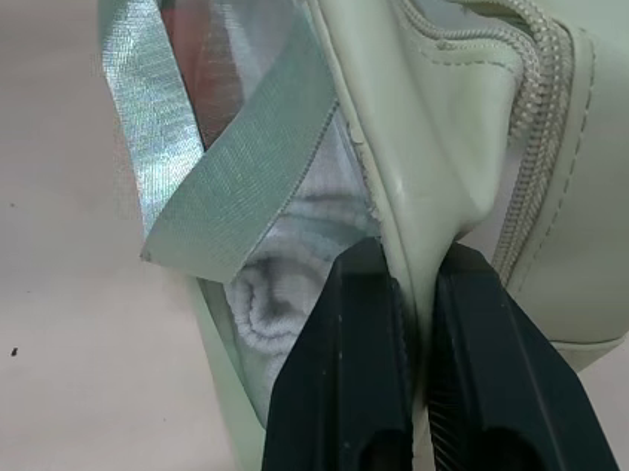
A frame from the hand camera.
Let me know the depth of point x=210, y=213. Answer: Point x=210, y=213 has a depth from the camera of 0.136 meters.
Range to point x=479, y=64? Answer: The distance between the lens and point x=479, y=64 is 0.089 meters.
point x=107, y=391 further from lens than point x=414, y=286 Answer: yes
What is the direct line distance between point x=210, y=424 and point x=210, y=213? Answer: The actual distance between point x=210, y=424 and point x=210, y=213 is close to 0.089 meters.
